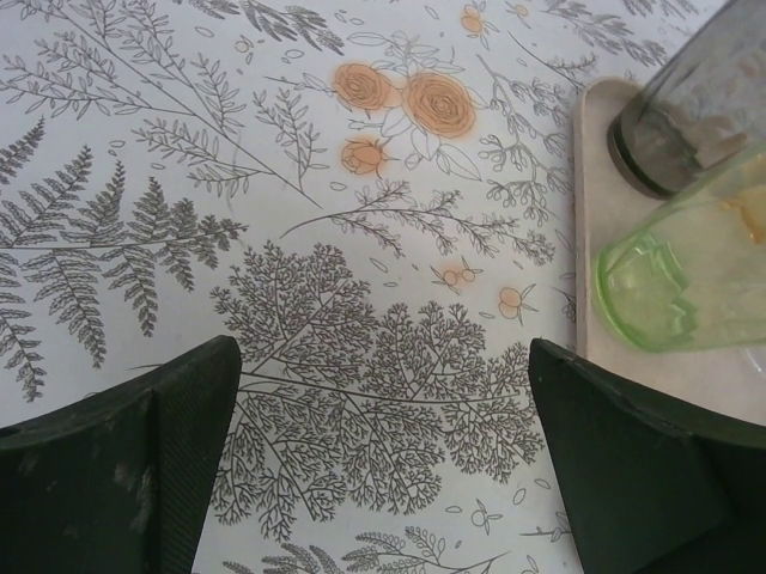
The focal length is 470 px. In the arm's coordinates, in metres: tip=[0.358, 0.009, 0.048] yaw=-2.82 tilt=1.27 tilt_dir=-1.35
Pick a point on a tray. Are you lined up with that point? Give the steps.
Tray: at (722, 382)
Going straight down, the gripper lands at: (354, 369)
Error right in the image: about 0.191 m
Error up in the image: about 0.007 m (measured parallel to the ground, though from here the point appears below the landing spot)
Image right, in the arm's axes = (cos(yaw), sin(yaw)) = (cos(-2.82), sin(-2.82)) = (-0.949, -0.316)
Image up, in the arm's axes = (-sin(yaw), cos(yaw)) = (0.316, -0.949)
Move = error right * image right + error up * image up = 0.191 * (-0.949, -0.316) + 0.007 * (0.316, -0.949) = (-0.179, -0.067) m
Goal = tip + move = (0.358, 0.009) + (-0.179, -0.067) = (0.179, -0.058) m
Length of the move = sqrt((-0.179)^2 + (-0.067)^2) = 0.191 m
Lined up (within 0.02 m)? 0.191 >= 0.02, so no
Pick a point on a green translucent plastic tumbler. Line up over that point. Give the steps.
Green translucent plastic tumbler: at (679, 286)
Going straight down, the gripper lands at: (354, 369)
Error right in the image: about 0.117 m
Error up in the image: about 0.031 m
Image right, in the arm's axes = (cos(yaw), sin(yaw)) = (cos(-2.82), sin(-2.82)) = (-0.949, -0.316)
Image up, in the arm's axes = (-sin(yaw), cos(yaw)) = (0.316, -0.949)
Move = error right * image right + error up * image up = 0.117 * (-0.949, -0.316) + 0.031 * (0.316, -0.949) = (-0.101, -0.066) m
Goal = tip + move = (0.358, 0.009) + (-0.101, -0.066) = (0.257, -0.057) m
Length of the move = sqrt((-0.101)^2 + (-0.066)^2) = 0.121 m
Lined up before the move (within 0.02 m)? 0.121 >= 0.02, so no
